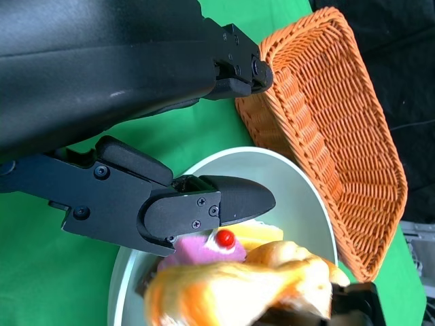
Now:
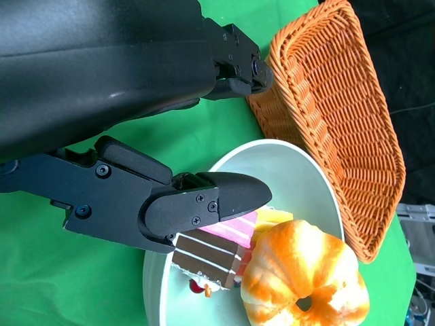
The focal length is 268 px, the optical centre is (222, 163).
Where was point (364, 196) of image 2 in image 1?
[364, 212]
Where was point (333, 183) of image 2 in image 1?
[325, 196]
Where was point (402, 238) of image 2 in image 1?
[409, 258]
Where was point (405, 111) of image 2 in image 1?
[409, 126]
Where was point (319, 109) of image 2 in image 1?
[315, 122]
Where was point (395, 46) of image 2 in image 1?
[397, 61]
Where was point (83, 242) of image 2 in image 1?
[54, 253]
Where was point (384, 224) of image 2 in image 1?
[384, 242]
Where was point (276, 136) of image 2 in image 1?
[268, 146]
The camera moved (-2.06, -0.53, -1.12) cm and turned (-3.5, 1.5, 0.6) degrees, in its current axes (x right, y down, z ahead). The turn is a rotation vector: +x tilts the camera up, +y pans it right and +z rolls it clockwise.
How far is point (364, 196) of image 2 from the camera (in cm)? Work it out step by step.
In image 1: (364, 212)
Lens distortion: small
Without the rotation = (364, 212) rotated by (3.5, -1.5, -0.6) degrees = (354, 193)
Parallax in x = 354 - 364 = -10 px
Pixels from centre = 354 - 222 = 132 px
Depth = (focal length · move right - pixels from centre · move ahead) / parallax = (268 · (-2.06) - 132 · (-1.12)) / (-10) = (-552.08 - (-147.84)) / (-10) = -404.24 / (-10) = 40.4 cm
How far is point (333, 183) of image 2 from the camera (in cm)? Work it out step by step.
In image 1: (325, 196)
Lens distortion: small
Without the rotation = (325, 196) rotated by (3.5, -1.5, -0.6) degrees = (317, 178)
Parallax in x = 317 - 333 = -16 px
Pixels from centre = 317 - 222 = 95 px
Depth = (focal length · move right - pixels from centre · move ahead) / parallax = (268 · (-2.06) - 95 · (-1.12)) / (-16) = (-552.08 - (-106.4)) / (-16) = -445.68 / (-16) = 27.9 cm
